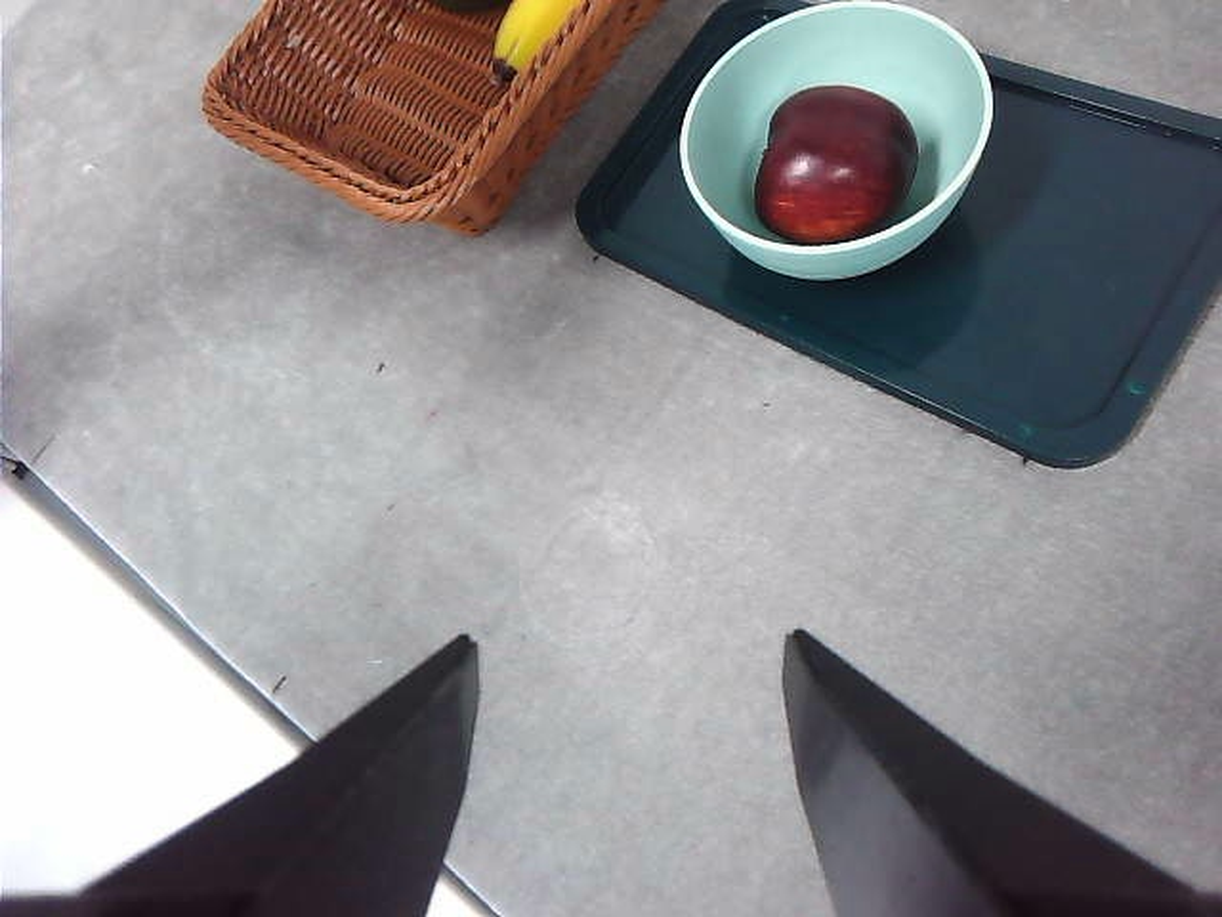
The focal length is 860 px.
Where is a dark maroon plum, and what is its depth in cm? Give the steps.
Position in the image: (833, 161)
Edges: (760, 165), (913, 165)
Span in pixels = 913 - 760 = 153 px
Actual span ≈ 6.0 cm
Depth = focal length * actual span / span in pixels = 860 * 6.0 / 153 = 33.7 cm
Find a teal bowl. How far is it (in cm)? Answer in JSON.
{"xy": [915, 75], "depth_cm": 35.6}
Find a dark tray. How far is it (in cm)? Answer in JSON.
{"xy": [1072, 287], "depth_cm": 34.6}
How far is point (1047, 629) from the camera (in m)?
0.308
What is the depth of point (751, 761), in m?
0.320
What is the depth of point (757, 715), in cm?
32.5
